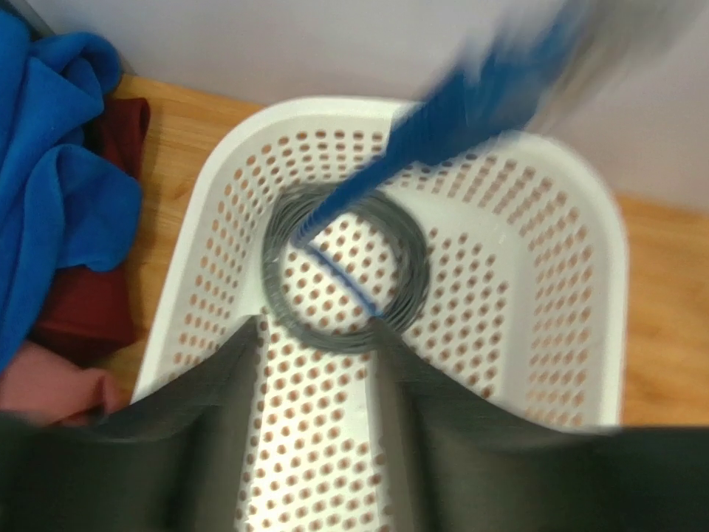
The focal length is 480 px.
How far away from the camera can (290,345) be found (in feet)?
1.084

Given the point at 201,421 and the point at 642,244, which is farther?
the point at 642,244

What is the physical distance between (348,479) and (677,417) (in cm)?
22.0

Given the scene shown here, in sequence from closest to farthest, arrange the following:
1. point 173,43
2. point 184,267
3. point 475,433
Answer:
1. point 475,433
2. point 184,267
3. point 173,43

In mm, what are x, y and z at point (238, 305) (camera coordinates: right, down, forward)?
(-82, 28, 334)

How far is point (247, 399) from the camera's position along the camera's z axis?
10.4cm

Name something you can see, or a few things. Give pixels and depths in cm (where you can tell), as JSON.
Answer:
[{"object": "blue wire", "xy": [461, 105]}, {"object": "black ring coil", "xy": [405, 238]}, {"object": "white basket", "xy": [505, 288], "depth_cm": 33.9}]

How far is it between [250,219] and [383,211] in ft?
0.305

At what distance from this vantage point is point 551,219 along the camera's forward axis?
0.984 ft

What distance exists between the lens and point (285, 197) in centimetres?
34.0

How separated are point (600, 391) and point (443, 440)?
0.730 feet

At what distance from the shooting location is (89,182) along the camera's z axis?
0.296 metres

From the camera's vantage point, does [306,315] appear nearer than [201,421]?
No

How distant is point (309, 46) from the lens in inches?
11.34

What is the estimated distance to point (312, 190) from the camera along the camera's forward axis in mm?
340

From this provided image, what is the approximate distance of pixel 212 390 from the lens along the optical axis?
86 millimetres

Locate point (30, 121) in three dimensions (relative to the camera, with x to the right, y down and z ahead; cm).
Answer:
(-19.5, -8.7, 27.3)

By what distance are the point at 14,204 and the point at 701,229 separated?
453 millimetres
